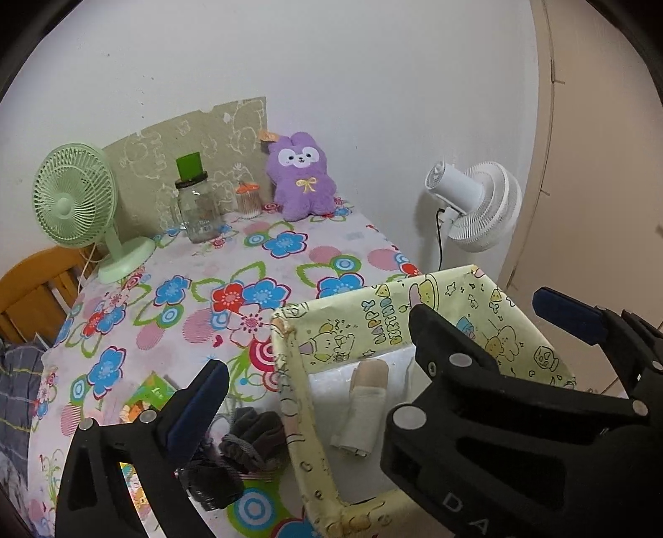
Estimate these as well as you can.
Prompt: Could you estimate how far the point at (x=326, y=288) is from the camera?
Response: 0.354 m

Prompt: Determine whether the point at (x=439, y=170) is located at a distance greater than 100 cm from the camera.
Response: no

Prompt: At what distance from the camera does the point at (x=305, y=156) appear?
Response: 0.525 m

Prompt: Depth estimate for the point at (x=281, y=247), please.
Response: 0.450 m

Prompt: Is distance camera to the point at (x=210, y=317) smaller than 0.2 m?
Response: no

